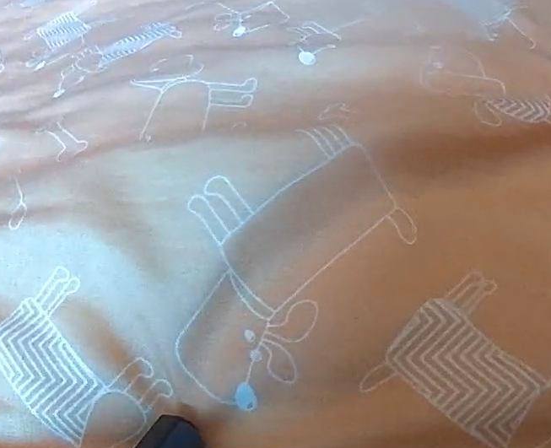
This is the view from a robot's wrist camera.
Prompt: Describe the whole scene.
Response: A wrinkled orange-brown cloth fills the view, with a paler, bluish-white sheen in places. It is printed with light outline drawings of dog-like animals, some plain and some with patterned bodies. A dark object, probably part of the gripper, pokes in at the bottom edge.

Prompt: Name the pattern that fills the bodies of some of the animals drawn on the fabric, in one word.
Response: Zigzag

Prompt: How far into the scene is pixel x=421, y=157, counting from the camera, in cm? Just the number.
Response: 14.5

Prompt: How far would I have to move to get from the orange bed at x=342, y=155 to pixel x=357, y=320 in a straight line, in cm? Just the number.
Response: 5.5

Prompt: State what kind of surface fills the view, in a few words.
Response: Rumpled, printed fabric

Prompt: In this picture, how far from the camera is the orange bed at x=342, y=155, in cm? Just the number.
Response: 15.3

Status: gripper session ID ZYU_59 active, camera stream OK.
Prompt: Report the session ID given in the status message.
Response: The session ID is ZYU_59.

